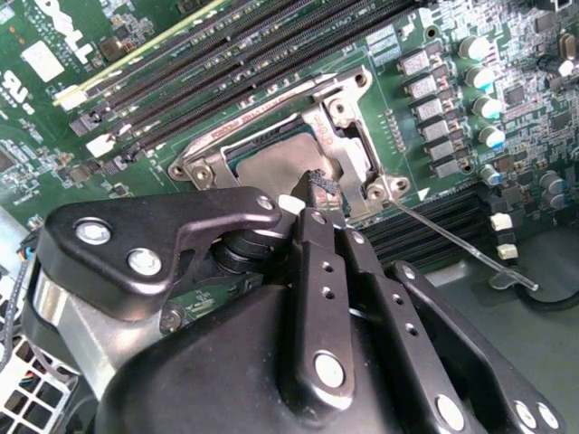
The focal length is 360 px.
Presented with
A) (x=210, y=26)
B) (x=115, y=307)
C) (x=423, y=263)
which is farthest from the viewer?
(x=423, y=263)

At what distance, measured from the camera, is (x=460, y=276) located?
20.4 cm

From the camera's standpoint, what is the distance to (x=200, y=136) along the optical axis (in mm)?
164

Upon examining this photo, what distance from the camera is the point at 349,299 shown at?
0.339ft

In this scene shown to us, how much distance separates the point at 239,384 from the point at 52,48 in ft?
0.51

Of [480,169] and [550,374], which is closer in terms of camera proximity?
[550,374]

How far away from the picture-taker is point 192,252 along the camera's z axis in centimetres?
9.4

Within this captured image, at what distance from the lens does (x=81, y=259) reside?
6.4cm

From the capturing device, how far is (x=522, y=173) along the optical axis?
174mm

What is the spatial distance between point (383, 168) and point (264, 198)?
82 millimetres

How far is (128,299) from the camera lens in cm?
6.5

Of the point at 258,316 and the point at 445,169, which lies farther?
the point at 445,169

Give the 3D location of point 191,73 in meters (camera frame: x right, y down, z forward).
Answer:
(-0.040, -0.058, 0.147)

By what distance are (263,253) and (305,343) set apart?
0.05 meters

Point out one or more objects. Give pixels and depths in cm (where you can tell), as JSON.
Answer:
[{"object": "cover", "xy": [348, 145], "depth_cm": 15.5}, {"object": "thin metal locking lever", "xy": [466, 247]}]

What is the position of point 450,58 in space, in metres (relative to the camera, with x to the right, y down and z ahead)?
(0.067, -0.065, 0.146)

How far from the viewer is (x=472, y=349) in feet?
0.30

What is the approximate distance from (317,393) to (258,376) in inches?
0.45
